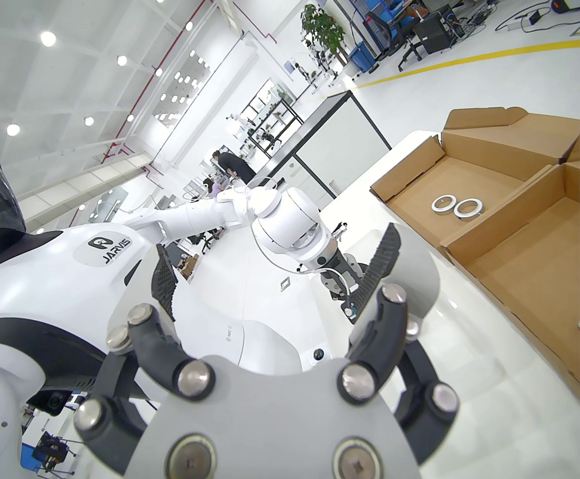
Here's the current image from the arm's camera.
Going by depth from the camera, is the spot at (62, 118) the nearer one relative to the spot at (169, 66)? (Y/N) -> Y
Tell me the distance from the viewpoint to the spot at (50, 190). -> 14.7 ft
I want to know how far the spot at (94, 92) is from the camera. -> 13.4 ft
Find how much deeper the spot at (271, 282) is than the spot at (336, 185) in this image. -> 4.0 ft
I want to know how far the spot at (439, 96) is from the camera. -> 6.6 ft
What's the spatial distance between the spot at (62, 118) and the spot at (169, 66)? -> 8.1 ft
